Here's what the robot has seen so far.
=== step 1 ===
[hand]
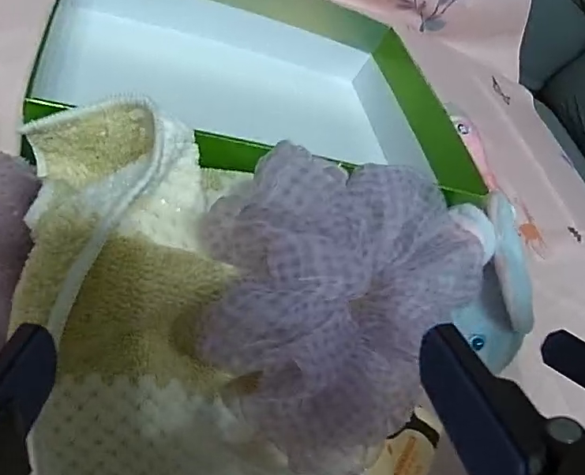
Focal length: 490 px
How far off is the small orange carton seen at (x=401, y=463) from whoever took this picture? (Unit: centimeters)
20.0 cm

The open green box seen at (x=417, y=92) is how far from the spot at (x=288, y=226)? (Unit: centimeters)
26.1 cm

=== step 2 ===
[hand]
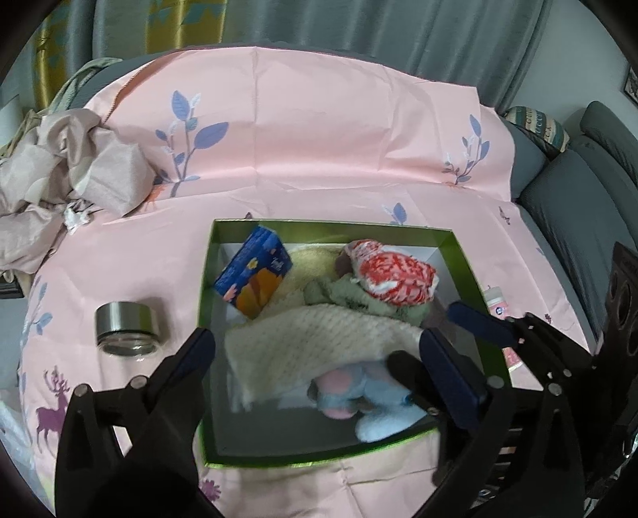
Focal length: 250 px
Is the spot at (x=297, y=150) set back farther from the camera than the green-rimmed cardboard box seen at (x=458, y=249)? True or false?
true

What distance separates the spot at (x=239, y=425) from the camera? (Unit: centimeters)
16.7 cm

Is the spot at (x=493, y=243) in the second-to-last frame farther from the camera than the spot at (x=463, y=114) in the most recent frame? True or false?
false

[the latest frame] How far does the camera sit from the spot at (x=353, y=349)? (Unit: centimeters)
13.1 cm

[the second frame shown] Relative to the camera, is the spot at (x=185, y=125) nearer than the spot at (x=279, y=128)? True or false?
true

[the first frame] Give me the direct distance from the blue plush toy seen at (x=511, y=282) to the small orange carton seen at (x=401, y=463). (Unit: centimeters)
10.2 cm

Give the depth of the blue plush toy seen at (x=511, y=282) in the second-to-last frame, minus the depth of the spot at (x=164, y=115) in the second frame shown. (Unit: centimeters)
-3.5 cm

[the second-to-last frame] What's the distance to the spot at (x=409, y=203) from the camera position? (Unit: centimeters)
18.6 cm

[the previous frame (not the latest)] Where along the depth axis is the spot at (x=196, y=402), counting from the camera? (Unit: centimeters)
15.4 cm

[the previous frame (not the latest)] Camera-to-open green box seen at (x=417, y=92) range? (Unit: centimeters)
35.9 cm

